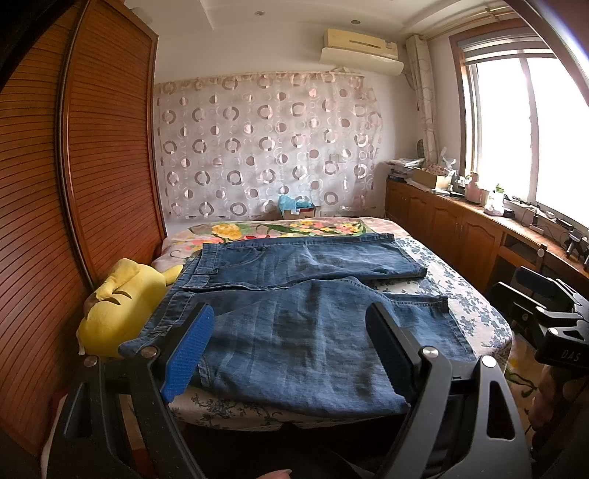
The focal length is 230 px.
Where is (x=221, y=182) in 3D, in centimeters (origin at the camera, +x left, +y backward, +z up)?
(62.9, -204.8, 62.4)

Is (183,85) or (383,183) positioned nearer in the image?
(183,85)

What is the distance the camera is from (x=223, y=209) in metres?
2.155

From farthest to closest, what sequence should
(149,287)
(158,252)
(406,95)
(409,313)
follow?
1. (406,95)
2. (158,252)
3. (149,287)
4. (409,313)

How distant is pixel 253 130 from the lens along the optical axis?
1886mm

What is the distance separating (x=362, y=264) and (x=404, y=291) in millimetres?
118

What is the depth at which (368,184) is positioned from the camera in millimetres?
2184

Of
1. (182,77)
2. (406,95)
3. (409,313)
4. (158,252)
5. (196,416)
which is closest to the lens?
(196,416)

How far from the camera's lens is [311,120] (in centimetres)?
190.2

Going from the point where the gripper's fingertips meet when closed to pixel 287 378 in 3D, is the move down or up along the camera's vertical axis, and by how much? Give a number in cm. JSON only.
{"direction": "down", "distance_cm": 12.3}

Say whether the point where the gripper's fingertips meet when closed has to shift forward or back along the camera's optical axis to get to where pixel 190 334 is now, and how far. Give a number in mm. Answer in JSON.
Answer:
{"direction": "back", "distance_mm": 44}

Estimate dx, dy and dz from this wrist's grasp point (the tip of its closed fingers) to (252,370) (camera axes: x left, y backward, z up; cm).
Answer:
(4.3, -12.1, -11.5)

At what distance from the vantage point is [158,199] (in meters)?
1.179

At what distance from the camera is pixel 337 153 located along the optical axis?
2.043m

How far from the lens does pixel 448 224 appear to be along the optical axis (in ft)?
4.644

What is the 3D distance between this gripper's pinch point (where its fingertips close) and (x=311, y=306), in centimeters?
20.9

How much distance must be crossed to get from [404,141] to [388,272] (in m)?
2.277

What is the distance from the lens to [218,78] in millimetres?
1625

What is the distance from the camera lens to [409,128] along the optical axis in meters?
2.007

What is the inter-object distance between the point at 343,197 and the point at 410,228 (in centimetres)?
73.5

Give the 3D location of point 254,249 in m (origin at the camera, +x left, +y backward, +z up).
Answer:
(0.088, -0.586, -0.001)

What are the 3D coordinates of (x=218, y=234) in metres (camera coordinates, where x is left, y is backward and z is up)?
(0.419, -1.327, 0.086)

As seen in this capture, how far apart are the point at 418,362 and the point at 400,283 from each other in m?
0.431

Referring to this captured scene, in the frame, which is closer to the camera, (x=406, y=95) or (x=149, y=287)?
(x=149, y=287)

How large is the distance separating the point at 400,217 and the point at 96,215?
2.320 meters

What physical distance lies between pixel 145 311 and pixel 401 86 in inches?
111.52

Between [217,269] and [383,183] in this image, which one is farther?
[383,183]
